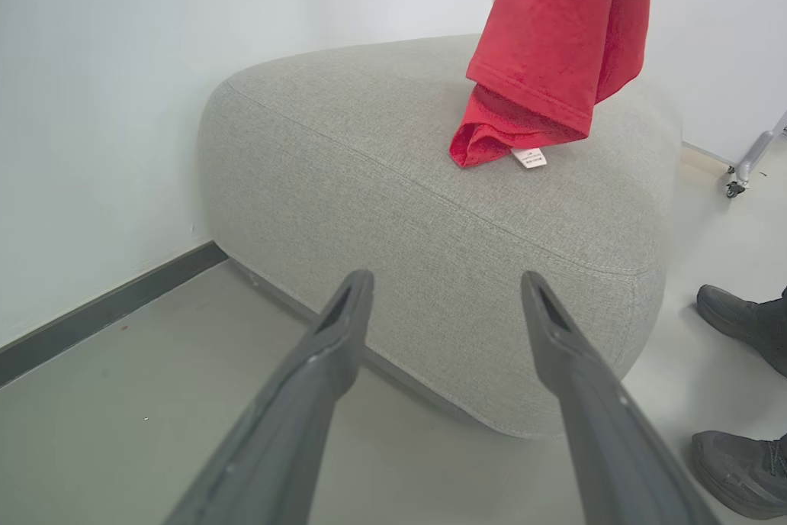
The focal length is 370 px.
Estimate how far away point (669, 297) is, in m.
0.83
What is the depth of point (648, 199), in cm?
39.7
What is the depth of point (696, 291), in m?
0.88
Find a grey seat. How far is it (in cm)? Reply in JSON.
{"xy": [441, 206], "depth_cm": 33.5}
